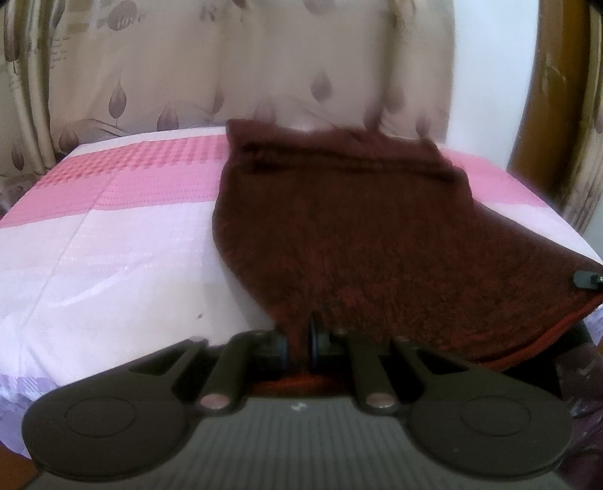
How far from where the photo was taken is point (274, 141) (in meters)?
0.422

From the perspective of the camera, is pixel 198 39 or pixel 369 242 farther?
pixel 198 39

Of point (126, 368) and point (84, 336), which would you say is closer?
point (126, 368)

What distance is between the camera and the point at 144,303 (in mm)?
228

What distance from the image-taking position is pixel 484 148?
801 mm

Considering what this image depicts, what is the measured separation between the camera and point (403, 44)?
520 millimetres

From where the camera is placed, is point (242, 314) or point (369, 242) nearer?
point (242, 314)

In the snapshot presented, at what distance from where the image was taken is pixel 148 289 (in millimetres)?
240

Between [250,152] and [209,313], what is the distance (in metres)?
0.273

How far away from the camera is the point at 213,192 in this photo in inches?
14.96

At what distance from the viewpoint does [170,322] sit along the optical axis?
0.710ft

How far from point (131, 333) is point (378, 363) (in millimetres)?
211

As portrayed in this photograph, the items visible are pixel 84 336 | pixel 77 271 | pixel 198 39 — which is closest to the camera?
pixel 84 336

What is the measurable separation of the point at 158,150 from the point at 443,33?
2.515ft

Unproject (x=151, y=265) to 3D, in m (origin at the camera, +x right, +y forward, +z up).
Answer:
(-0.155, 0.266, -0.017)

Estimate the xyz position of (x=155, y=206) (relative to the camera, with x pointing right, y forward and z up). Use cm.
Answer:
(-19.9, 34.9, 5.6)

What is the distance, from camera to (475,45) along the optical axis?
1.829 ft

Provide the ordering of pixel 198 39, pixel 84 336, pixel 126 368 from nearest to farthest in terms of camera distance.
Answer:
1. pixel 126 368
2. pixel 84 336
3. pixel 198 39

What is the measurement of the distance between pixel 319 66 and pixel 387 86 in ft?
0.604

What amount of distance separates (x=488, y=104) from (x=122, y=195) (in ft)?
3.317

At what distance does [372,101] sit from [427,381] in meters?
0.741

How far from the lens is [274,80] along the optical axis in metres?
0.578

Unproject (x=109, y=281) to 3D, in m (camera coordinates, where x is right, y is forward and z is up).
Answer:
(-0.196, 0.240, -0.034)
